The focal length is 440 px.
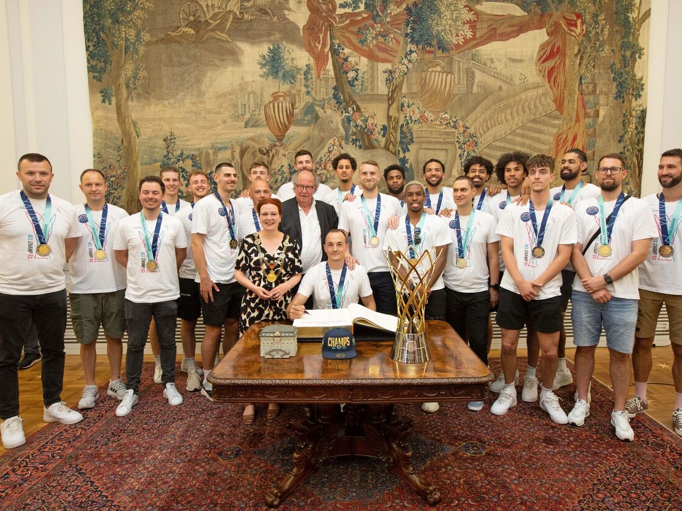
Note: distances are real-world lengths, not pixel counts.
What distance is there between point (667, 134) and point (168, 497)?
628 cm

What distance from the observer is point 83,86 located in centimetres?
517

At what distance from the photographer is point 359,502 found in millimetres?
2358

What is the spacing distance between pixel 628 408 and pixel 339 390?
276 centimetres

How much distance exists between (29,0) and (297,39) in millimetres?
3013

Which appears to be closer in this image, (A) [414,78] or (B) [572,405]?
(B) [572,405]

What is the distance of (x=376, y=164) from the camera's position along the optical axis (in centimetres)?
371

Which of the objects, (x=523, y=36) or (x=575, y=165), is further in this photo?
(x=523, y=36)

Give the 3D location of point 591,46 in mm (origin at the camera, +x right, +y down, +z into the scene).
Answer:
(2921, -2442, 5116)

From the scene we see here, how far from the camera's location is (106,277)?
372 cm

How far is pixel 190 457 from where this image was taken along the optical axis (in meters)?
2.89

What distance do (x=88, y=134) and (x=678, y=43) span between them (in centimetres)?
700

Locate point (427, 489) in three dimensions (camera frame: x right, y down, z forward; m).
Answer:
(0.45, 1.23, 2.33)

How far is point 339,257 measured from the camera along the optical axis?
311 centimetres

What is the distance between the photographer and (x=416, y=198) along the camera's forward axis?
135 inches

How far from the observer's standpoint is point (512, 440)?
9.89 ft

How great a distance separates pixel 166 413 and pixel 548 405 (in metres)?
2.99

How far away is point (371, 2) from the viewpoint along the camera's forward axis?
198 inches

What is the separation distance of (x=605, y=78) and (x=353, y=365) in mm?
5057

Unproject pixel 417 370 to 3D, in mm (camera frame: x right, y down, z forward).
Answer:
(349, 521, 2004)

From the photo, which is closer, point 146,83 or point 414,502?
point 414,502

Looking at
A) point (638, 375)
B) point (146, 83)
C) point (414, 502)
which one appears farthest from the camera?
point (146, 83)

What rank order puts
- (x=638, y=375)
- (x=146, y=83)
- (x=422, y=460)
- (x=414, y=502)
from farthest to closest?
(x=146, y=83) → (x=638, y=375) → (x=422, y=460) → (x=414, y=502)
